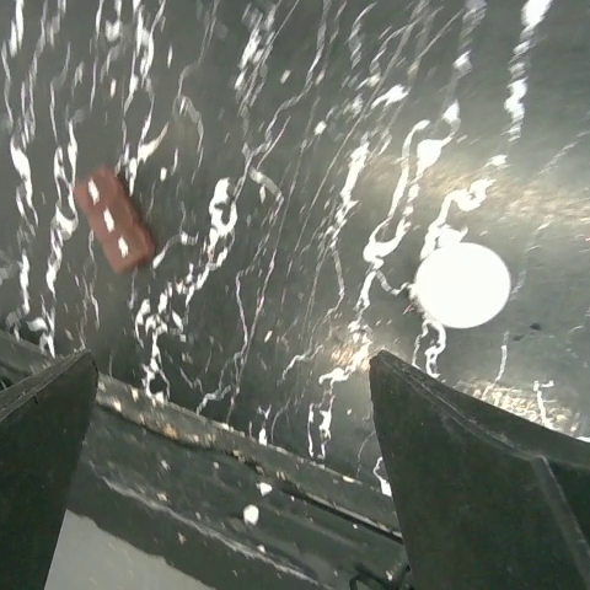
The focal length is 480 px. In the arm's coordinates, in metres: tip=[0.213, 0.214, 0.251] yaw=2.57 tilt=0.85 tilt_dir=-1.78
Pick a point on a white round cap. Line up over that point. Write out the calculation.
White round cap: pixel (462, 279)
Going straight down, the gripper lands at: (348, 302)
Offset right in the picture ≈ 0.074 m
Offset up in the picture ≈ 0.022 m
Picture right, in the arm's axes = (cos(yaw), sin(yaw)) = (cos(2.57), sin(2.57)) = (-0.841, 0.541)
Picture up, in the arm's axes = (-sin(yaw), cos(yaw)) = (-0.541, -0.841)
Move = offset right × picture right + offset up × picture up = 0.074 × (-0.841, 0.541) + 0.022 × (-0.541, -0.841) = (-0.074, 0.022) m
Goal = tip + move = (0.213, 0.214) + (-0.074, 0.022) = (0.139, 0.236) m
Distance to move = √((-0.074)² + 0.022²) = 0.077 m
Lined up already (within 0.02 m)? 0.077 ≥ 0.02, so no
